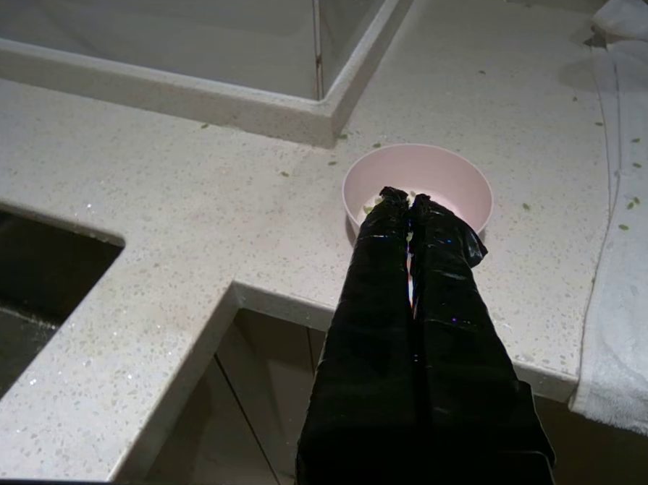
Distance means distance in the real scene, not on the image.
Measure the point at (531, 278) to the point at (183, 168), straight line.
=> 0.330 meters
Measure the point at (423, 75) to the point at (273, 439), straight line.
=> 0.510 meters
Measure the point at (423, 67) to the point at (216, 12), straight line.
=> 0.264 meters
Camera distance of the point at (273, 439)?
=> 0.638 meters
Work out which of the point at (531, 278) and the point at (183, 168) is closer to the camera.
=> the point at (531, 278)
